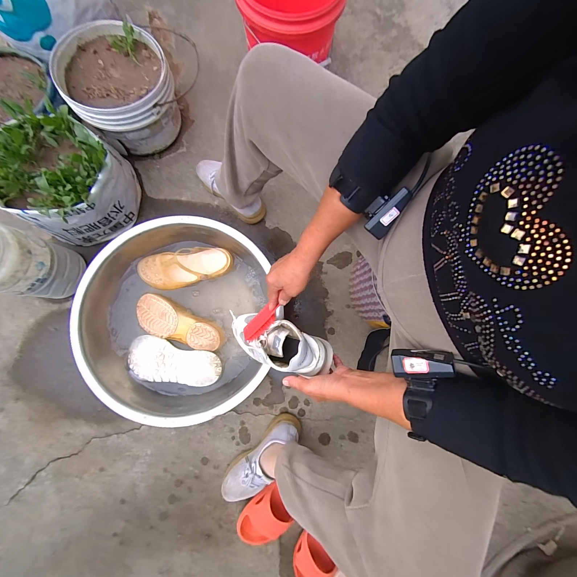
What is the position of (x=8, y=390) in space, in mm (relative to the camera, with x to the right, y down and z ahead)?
(-741, 269, 682)

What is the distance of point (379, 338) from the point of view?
717mm

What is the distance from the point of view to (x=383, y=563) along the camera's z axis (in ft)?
1.037

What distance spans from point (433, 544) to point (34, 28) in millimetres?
1225

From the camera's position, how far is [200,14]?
875 millimetres

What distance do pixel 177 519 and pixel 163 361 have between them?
0.414 metres

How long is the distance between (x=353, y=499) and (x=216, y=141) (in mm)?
946

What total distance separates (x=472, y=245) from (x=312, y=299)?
0.539m

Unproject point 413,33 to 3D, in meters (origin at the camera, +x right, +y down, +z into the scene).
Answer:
(0.436, -0.889, 0.900)

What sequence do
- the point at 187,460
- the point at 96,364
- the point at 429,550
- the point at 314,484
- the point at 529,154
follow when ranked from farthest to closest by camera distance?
the point at 187,460
the point at 96,364
the point at 314,484
the point at 429,550
the point at 529,154

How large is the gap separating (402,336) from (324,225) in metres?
0.197

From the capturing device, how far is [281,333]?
512 mm

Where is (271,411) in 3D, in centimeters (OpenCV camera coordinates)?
(-4.7, 33.2, 69.8)

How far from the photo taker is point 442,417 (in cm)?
29.8

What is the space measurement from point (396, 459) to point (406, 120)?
1.374ft

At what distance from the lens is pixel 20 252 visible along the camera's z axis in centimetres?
53.5

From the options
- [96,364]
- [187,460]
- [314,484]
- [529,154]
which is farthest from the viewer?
[187,460]

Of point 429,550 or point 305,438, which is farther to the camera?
point 305,438

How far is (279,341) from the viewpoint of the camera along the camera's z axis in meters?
0.507

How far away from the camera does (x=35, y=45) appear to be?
653 mm

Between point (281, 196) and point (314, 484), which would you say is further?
point (281, 196)

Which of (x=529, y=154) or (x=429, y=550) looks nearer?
(x=529, y=154)

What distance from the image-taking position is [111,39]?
0.642m
